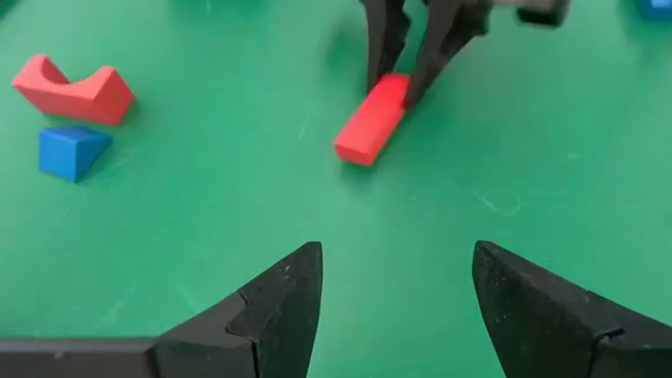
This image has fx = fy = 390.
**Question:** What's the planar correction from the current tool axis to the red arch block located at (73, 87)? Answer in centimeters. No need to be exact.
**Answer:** Left: 20cm and up: 4cm.

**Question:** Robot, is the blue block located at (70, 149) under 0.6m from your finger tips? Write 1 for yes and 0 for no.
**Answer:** 1

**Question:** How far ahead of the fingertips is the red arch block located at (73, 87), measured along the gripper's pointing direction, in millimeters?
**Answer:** Around 166mm.

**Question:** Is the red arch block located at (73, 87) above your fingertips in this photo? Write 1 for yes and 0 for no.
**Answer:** 1.

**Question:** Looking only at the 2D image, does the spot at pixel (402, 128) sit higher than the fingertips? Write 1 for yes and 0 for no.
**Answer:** 1.

